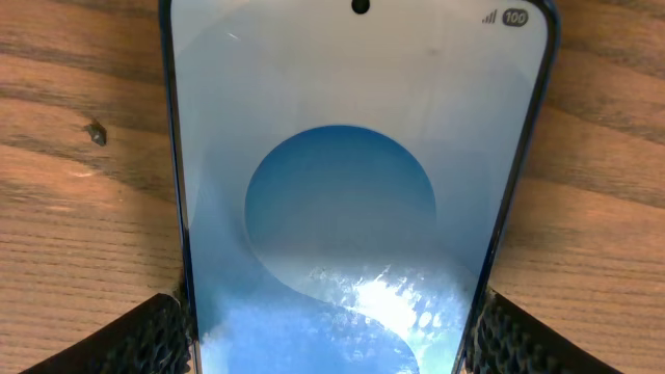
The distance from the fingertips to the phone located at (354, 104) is 0.057 m.
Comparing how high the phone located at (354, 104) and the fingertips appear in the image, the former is higher.
